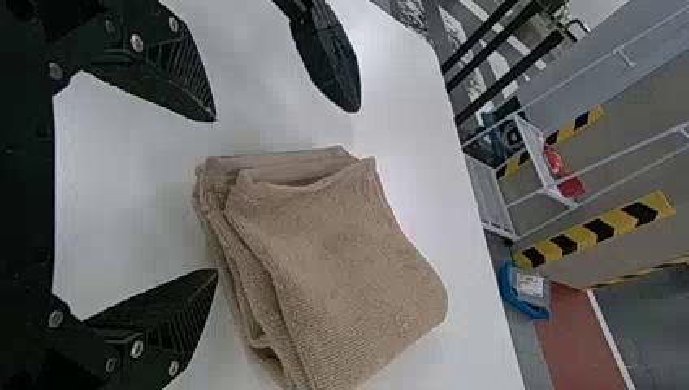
Which sits further from the lens, the point at x=590, y=304 or the point at x=332, y=242? Reply in plain English.

It would be the point at x=590, y=304.

Figure out the depth difference between the point at x=465, y=314 and the closer point at x=112, y=104
Reply in plain English.

Depth difference is 108 mm.

Now determine: the point at x=480, y=324 or the point at x=416, y=163, which is farther from the camera? Reply in plain English.

The point at x=416, y=163, it's more distant.

How long would a straight line from the point at x=590, y=304 to the point at x=332, y=242 be? Reply in plain English.

My estimate is 2873 mm.

What's the depth of the point at x=202, y=197 in this frame? Reply in plain English.

I'd estimate 277 mm.

